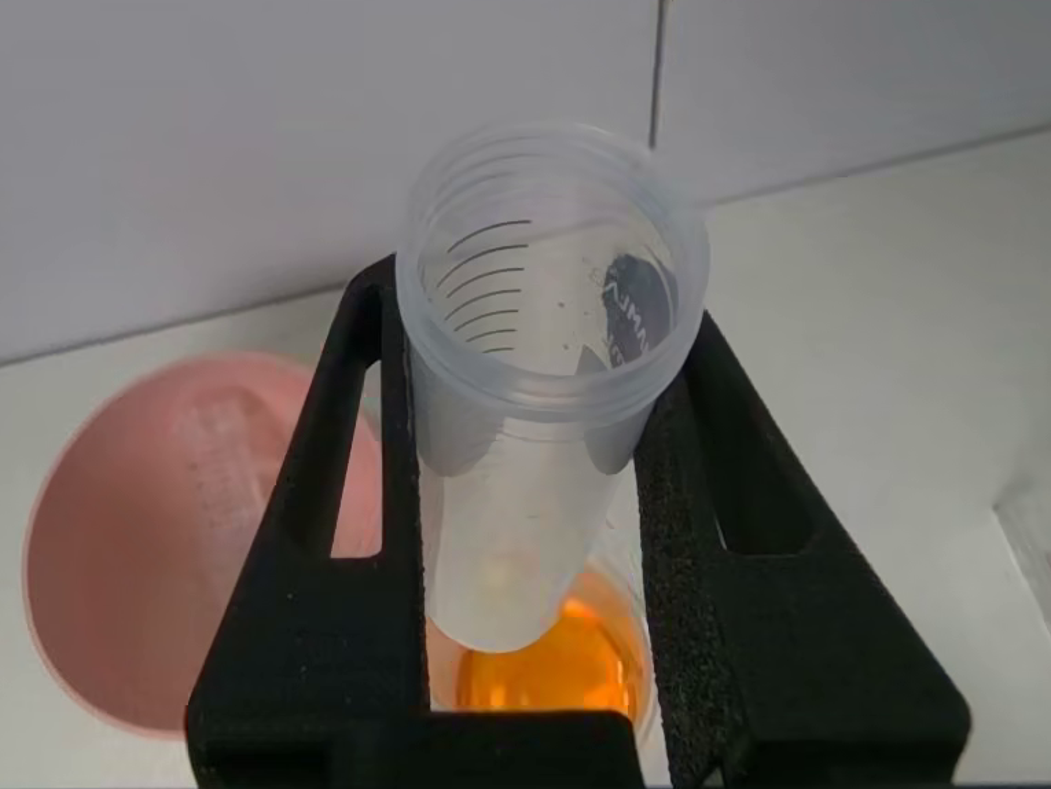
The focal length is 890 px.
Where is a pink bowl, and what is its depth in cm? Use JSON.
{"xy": [161, 480], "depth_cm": 40.4}
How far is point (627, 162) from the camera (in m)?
0.108
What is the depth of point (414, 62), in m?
0.339
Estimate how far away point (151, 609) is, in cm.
38.8
